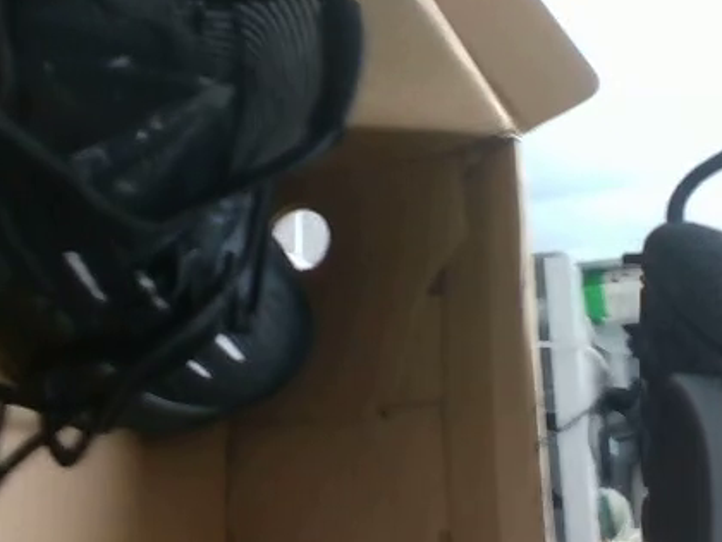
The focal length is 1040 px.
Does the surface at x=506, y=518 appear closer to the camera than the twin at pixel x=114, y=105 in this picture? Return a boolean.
False
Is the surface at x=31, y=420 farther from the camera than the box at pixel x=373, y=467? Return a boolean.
False
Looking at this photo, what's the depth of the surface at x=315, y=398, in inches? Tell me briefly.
Close to 16.1 inches.
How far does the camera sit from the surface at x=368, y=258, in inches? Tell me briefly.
Maybe 16.3 inches.
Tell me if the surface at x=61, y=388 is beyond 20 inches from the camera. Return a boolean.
False
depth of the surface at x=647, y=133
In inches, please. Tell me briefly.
41.6 inches from the camera.
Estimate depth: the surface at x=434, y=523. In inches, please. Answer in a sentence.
I'd say 14.9 inches.
